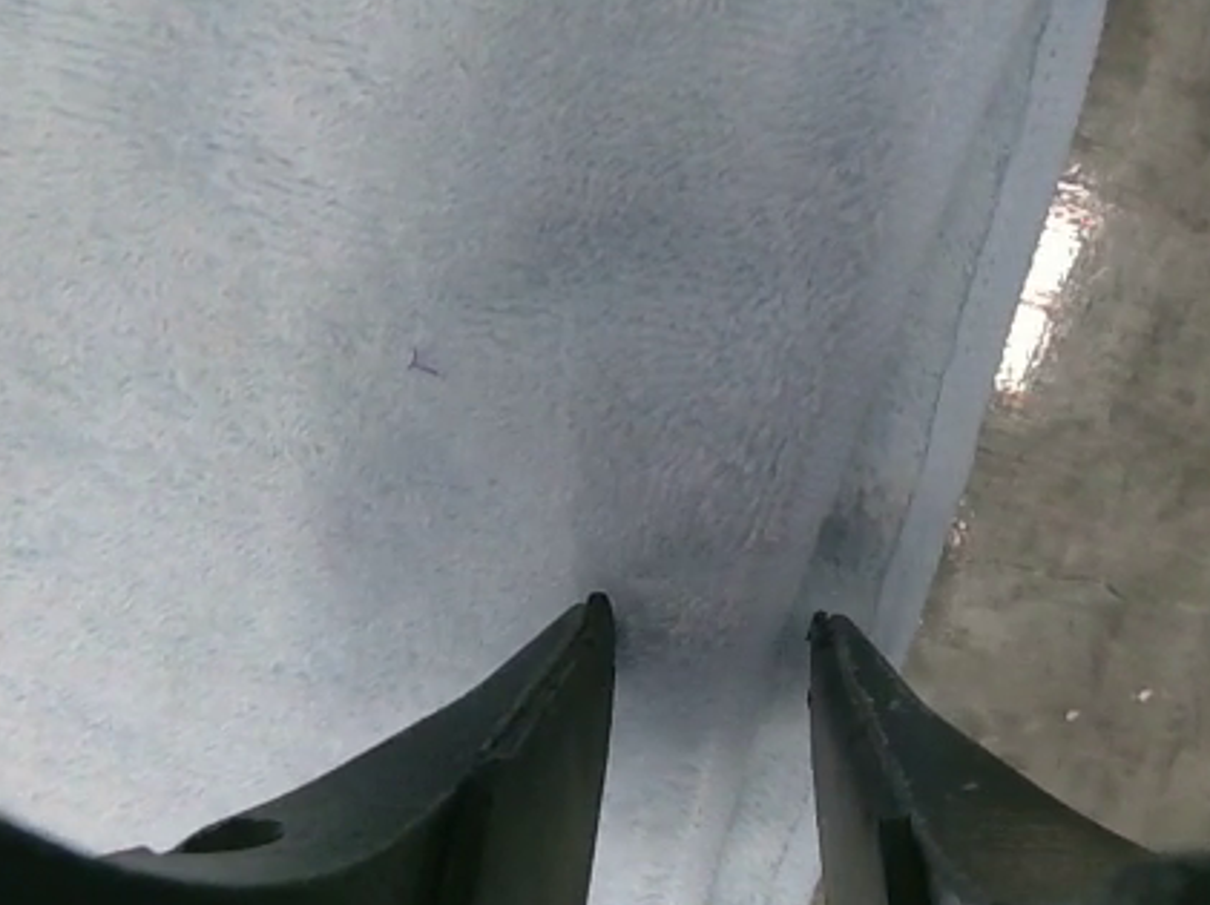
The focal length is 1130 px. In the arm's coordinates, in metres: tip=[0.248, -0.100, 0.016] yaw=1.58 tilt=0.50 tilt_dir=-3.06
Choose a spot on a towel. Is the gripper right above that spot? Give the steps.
Towel: at (403, 228)
Where the gripper would land: (714, 610)
Offset right in the image ~ -0.036 m
Offset up in the image ~ 0.051 m
Image right, in the arm's axes = (cos(yaw), sin(yaw)) = (cos(1.58), sin(1.58)) = (-0.009, 1.000)
Image up, in the arm's axes = (-sin(yaw), cos(yaw)) = (-1.000, -0.009)
Move = offset right * image right + offset up * image up = -0.036 * (-0.009, 1.000) + 0.051 * (-1.000, -0.009) = (-0.051, -0.036) m
New position = tip + move = (0.248, -0.100) + (-0.051, -0.036) = (0.197, -0.136) m
Length of the move = sqrt((-0.051)**2 + (-0.036)**2) = 0.062 m
Lined up (within 0.02 m)? 0.062 >= 0.02, so no
